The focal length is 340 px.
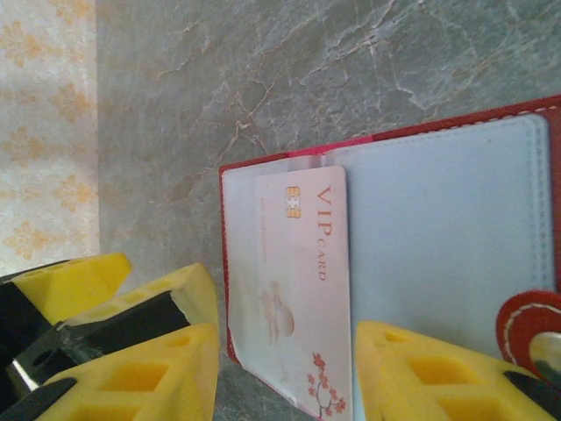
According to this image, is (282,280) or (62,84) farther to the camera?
(62,84)

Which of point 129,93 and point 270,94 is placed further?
point 129,93

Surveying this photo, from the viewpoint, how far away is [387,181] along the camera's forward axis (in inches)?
3.78

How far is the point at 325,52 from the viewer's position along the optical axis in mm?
125

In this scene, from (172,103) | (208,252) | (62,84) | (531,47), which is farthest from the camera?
(62,84)

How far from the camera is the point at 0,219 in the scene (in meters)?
0.502

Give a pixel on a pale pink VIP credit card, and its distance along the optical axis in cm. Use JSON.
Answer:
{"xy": [302, 281], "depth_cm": 12.6}

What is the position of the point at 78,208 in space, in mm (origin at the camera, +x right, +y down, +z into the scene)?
(-338, 1, 558)

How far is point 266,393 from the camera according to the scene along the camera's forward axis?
0.550 feet

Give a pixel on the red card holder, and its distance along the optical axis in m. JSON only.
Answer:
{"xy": [438, 220], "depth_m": 0.084}

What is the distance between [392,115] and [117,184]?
16.00 inches

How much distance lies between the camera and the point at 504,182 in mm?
72

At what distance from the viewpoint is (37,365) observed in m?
0.104

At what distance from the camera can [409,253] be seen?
91mm

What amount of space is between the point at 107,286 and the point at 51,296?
0.032 meters

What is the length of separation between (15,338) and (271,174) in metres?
0.172

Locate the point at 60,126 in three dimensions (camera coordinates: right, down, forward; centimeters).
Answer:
(-34.6, -12.5, 52.5)

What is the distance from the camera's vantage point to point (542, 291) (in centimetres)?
6.7

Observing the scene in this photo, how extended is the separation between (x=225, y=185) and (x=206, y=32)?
99 mm
